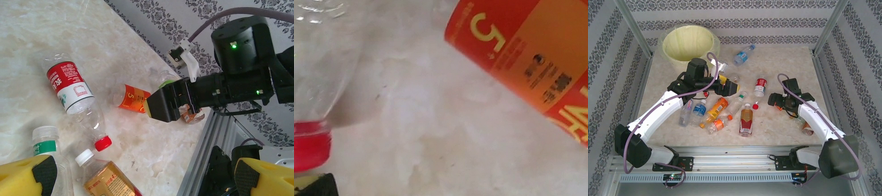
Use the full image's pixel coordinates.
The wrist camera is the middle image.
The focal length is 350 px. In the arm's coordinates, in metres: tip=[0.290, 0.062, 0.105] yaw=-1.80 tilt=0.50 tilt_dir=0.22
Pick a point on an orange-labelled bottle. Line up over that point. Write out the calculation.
Orange-labelled bottle: pixel (560, 55)
Where the gripper would land: (536, 124)
Gap right in the image: about 0.016 m
Gap up in the image: about 0.037 m
Image right, in the arm's axes = (cos(yaw), sin(yaw)) = (cos(-1.80), sin(-1.80)) = (-0.227, -0.974)
Image up, in the arm's axes = (-sin(yaw), cos(yaw)) = (0.974, -0.227)
Move = gap right * image right + gap up * image up = 0.016 * (-0.227, -0.974) + 0.037 * (0.974, -0.227) = (0.032, -0.024) m
Target = tip + move = (0.290, 0.062) + (0.032, -0.024) = (0.322, 0.038) m
Length of the move = sqrt(0.032^2 + (-0.024)^2) = 0.040 m
Lined up before moving (within 0.02 m)? 0.040 >= 0.02, so no
